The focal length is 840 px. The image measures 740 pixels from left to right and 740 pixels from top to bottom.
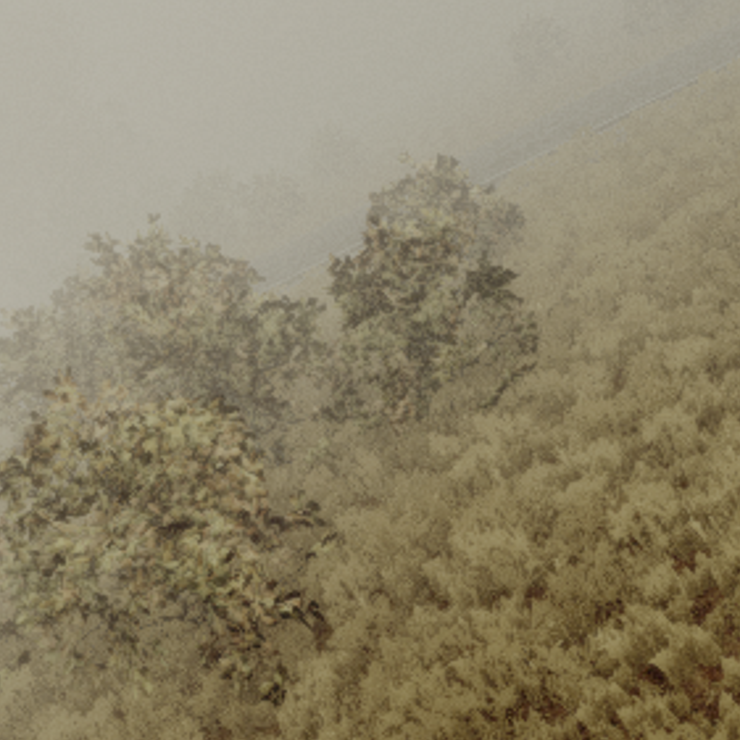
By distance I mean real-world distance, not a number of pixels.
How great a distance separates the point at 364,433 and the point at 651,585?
472 cm

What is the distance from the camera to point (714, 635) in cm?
563

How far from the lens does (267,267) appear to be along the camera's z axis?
2672 cm

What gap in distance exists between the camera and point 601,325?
10.9m

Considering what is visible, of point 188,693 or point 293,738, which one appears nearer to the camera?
point 293,738

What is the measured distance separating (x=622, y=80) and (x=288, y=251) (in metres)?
12.8

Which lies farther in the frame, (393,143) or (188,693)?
(393,143)

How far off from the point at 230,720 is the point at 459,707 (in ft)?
7.74

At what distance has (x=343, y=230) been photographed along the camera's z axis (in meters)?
26.6

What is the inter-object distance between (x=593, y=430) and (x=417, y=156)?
92.6 feet

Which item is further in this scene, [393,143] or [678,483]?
[393,143]

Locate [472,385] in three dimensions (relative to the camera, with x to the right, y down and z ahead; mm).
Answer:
(1284, 209, 10915)

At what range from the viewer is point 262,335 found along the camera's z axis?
35.3 feet

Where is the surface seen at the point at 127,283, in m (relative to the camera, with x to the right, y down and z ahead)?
(-3.64, -1.29, 12.39)

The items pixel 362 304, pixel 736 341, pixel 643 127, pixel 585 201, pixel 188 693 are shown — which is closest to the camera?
pixel 188 693

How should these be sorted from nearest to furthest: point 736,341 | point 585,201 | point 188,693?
point 188,693, point 736,341, point 585,201

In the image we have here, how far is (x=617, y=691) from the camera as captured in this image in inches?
215

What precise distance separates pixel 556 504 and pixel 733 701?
2.72 meters

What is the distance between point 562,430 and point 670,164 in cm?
960

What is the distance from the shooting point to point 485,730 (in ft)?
17.2

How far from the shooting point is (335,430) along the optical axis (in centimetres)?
1072
